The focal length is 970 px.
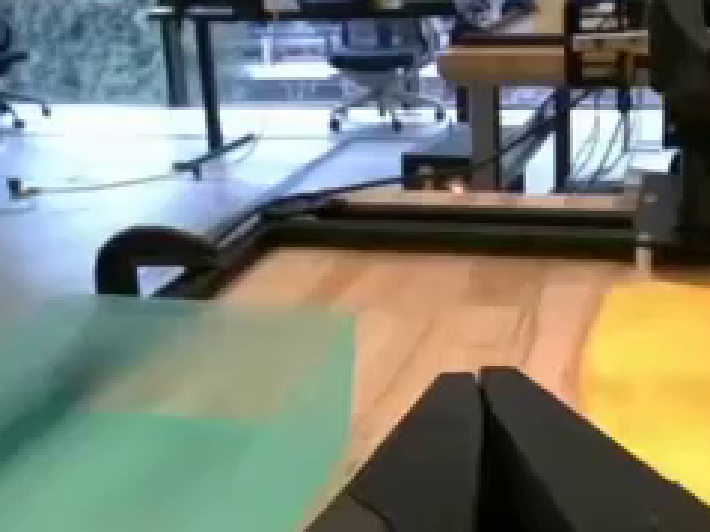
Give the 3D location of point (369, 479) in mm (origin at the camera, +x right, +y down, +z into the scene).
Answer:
(1, 17, 77)

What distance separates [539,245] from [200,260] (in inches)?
10.15

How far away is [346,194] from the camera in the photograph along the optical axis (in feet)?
2.804

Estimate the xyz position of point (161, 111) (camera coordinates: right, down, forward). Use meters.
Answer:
(-0.792, -0.637, 3.971)

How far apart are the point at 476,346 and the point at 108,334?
219 millimetres

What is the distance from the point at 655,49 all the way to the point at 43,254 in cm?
242.7

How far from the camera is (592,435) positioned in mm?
85

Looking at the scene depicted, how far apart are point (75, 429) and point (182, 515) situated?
9.8cm

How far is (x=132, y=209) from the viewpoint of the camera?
297.7 cm

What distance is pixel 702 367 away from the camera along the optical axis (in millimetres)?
516

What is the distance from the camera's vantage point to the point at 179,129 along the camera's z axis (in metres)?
3.750

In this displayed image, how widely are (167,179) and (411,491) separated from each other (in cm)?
319.1

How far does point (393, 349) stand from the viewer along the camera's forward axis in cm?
59.1

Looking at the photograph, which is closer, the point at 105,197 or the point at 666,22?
the point at 666,22

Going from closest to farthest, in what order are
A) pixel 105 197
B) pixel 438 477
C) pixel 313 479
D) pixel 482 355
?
1. pixel 438 477
2. pixel 313 479
3. pixel 482 355
4. pixel 105 197

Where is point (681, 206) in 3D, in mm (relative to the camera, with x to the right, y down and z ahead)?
(249, -45, 725)

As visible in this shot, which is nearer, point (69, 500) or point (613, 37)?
point (69, 500)

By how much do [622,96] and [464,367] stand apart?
0.203 meters

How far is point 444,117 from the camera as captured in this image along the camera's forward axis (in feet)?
11.048

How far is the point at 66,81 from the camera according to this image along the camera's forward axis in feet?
13.287

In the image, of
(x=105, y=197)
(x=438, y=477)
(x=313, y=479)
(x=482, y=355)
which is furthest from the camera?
(x=105, y=197)

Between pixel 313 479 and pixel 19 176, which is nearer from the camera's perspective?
pixel 313 479

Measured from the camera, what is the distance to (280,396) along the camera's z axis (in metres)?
0.497
